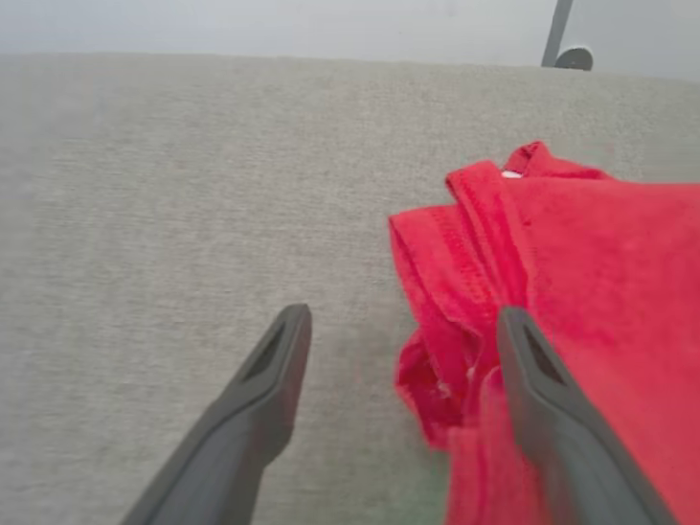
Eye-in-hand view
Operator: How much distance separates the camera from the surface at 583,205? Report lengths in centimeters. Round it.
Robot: 16 cm
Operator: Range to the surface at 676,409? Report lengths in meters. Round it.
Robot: 0.11 m
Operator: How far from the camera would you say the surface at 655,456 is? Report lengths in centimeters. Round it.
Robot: 10 cm
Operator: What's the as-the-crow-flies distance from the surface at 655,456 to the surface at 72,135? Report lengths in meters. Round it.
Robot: 0.28 m
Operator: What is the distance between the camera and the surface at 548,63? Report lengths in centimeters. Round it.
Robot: 48 cm
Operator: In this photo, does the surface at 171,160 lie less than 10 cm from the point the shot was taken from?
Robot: nope
